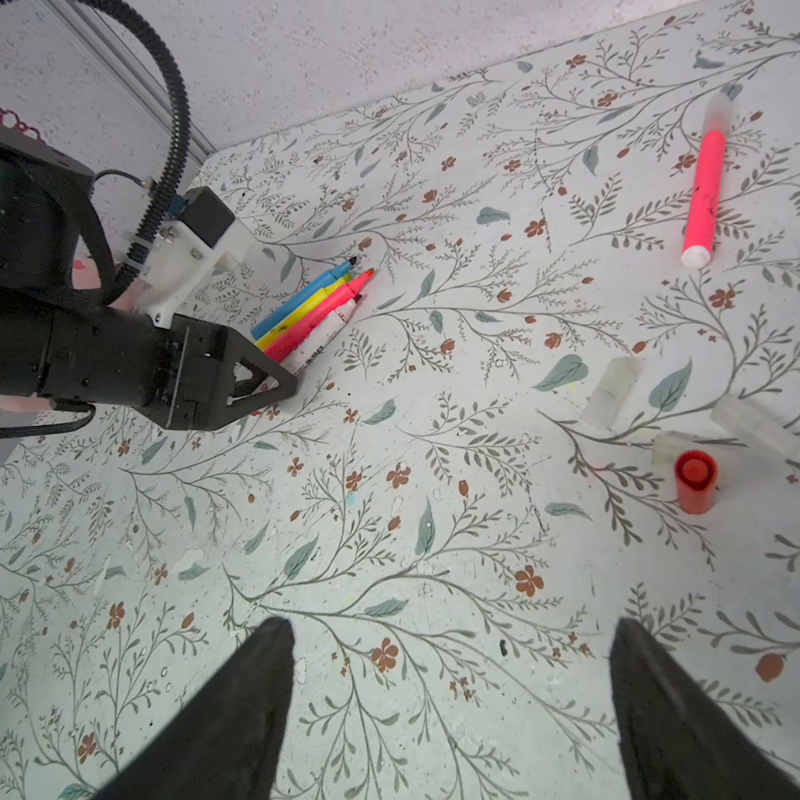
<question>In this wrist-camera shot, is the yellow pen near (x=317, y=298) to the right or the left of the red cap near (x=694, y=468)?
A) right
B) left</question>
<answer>B) left</answer>
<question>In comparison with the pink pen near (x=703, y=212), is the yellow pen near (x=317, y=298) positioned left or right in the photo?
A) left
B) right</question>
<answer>A) left</answer>
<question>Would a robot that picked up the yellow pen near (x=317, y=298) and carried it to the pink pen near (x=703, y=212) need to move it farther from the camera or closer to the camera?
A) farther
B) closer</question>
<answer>B) closer</answer>
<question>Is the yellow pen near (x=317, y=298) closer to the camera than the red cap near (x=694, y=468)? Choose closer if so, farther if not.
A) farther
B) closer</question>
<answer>A) farther</answer>
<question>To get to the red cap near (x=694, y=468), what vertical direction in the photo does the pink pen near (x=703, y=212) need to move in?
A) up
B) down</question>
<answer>B) down</answer>
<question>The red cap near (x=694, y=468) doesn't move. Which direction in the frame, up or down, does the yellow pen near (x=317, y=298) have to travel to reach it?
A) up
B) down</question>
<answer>B) down</answer>
